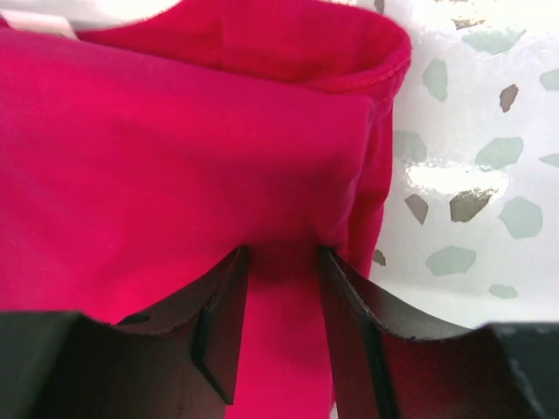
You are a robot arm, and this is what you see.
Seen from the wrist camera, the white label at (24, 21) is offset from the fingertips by 103 millimeters to the left.
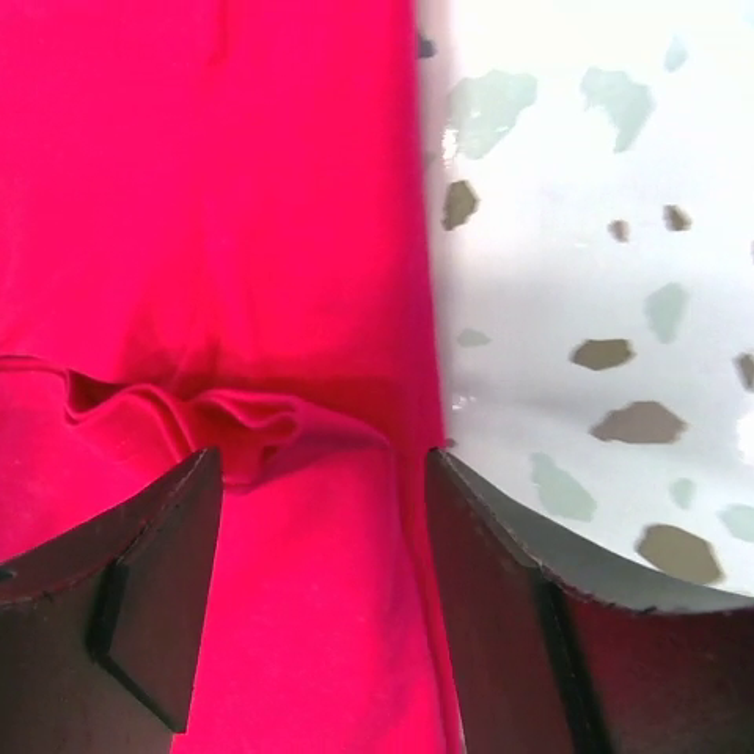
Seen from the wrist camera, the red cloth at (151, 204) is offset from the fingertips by 55 millimeters to the left.
